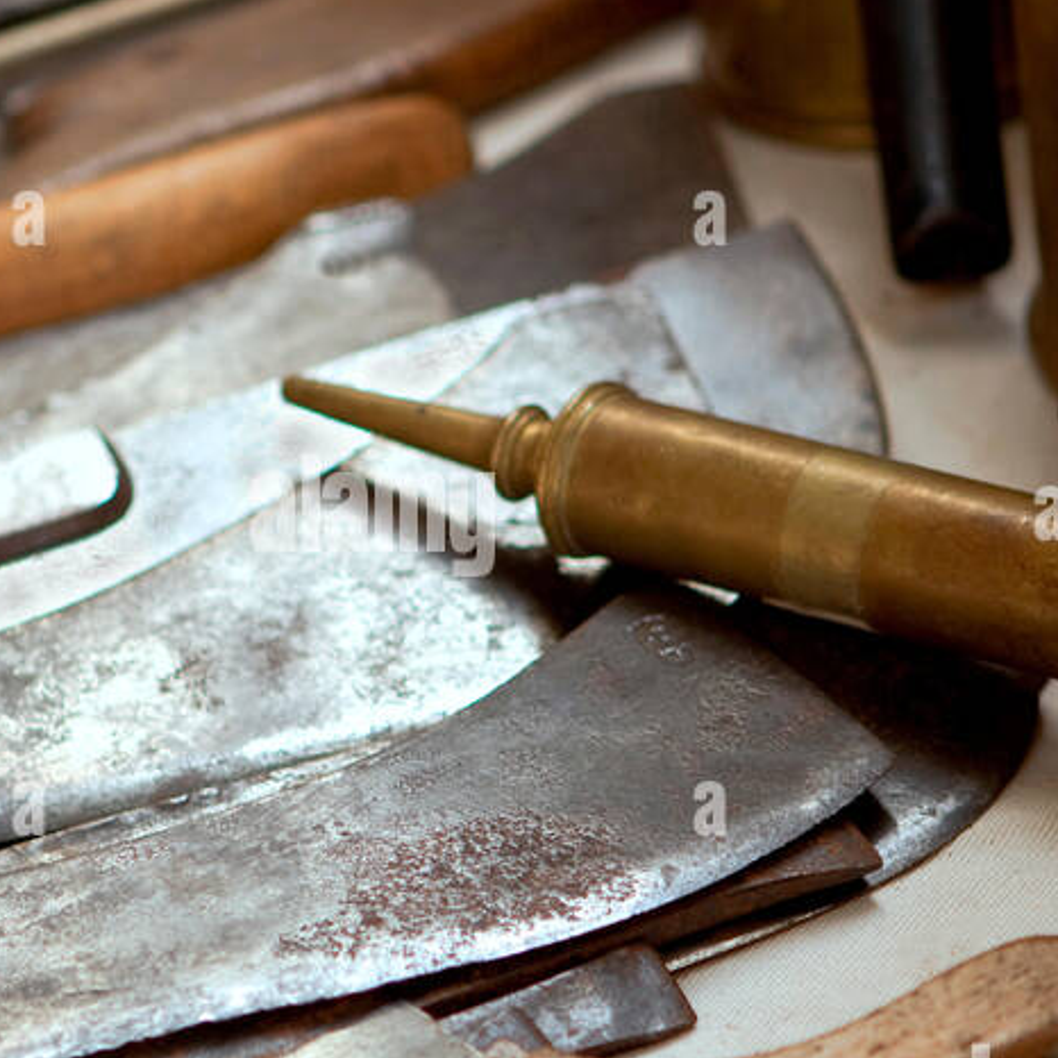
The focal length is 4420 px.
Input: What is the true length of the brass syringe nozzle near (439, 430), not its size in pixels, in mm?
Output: Looks like 57 mm.
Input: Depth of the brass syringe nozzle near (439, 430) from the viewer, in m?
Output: The depth is 0.959 m.
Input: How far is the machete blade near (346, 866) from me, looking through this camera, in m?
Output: Maybe 0.884 m.
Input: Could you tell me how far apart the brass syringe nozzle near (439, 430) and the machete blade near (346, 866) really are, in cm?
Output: That's roughly 11.9 cm.
